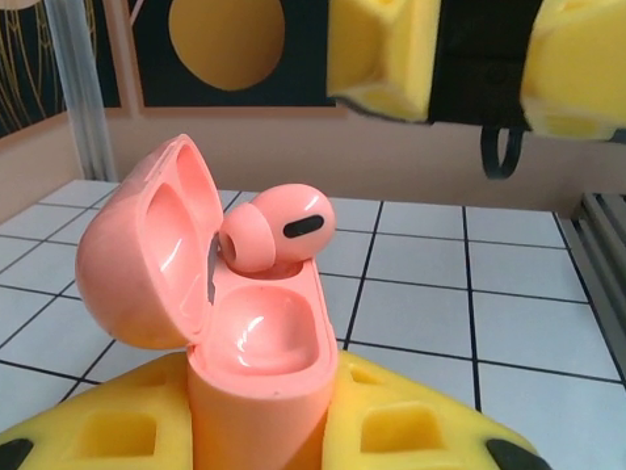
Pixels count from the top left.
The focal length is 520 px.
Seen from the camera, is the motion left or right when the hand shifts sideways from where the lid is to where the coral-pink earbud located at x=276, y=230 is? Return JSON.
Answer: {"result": "right"}
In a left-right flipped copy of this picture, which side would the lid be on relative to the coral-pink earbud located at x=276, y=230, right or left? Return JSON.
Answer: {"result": "right"}
